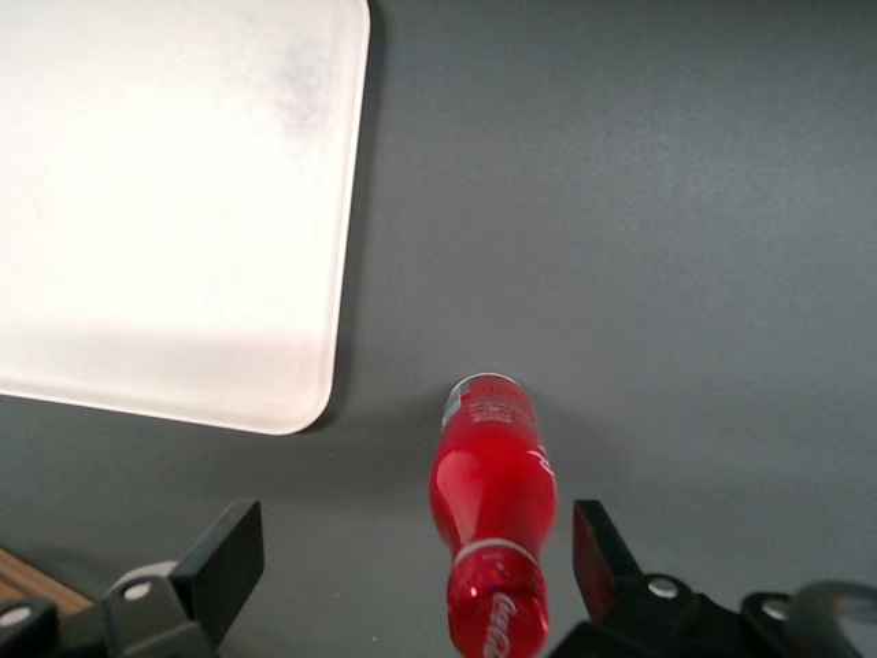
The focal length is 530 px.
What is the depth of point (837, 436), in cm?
31.6
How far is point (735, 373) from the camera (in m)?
0.313
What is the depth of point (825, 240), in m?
0.300
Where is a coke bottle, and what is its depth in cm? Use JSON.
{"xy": [489, 528], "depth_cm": 16.5}
